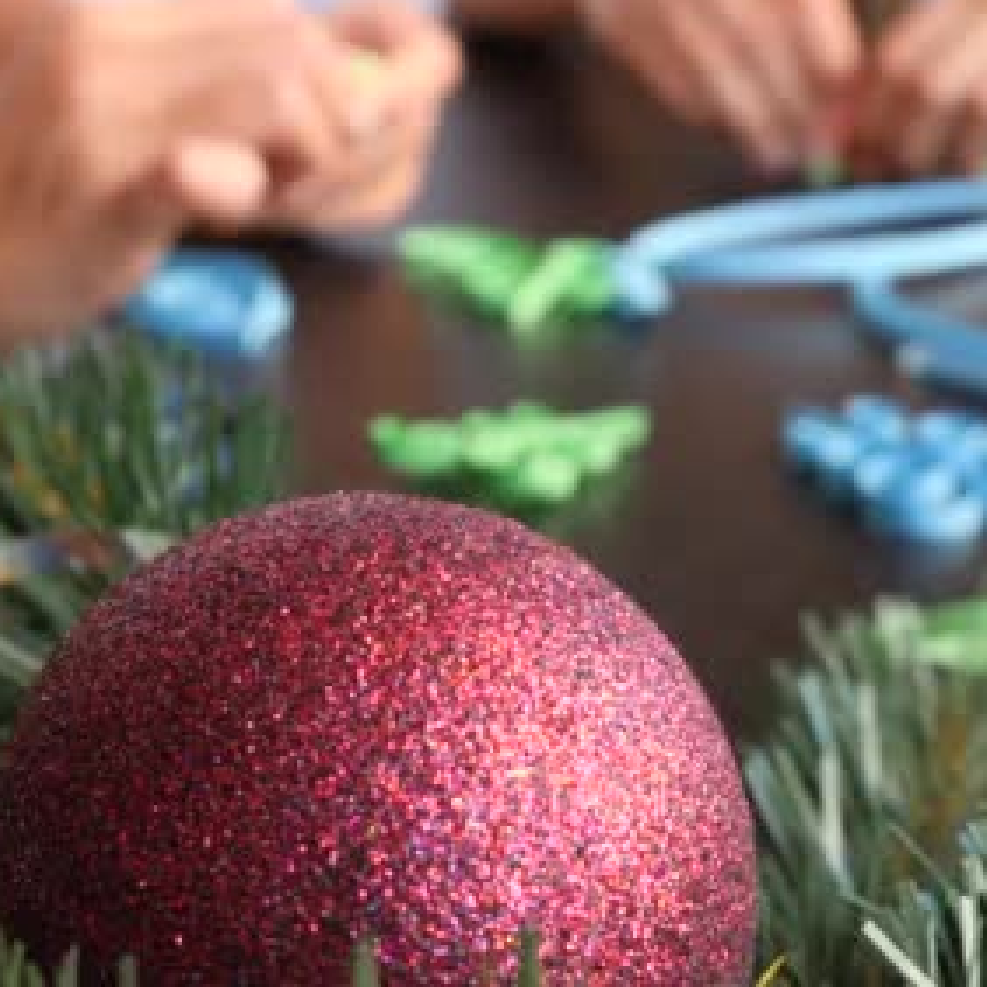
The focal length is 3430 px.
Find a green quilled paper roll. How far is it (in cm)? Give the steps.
Pixel: (512, 449)
Edge pixels: (379, 453), (649, 435)
Size in the image = sqrt((649 - 379)**2 + (453 - 435)**2) = 271 px
Real size ~ 5.5 cm
Depth = focal length * real size / size in the image = 3430 * 5.5 / 271 = 69.6 cm
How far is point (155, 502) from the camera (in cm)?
56.1
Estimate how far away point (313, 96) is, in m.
0.88
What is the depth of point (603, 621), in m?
0.47
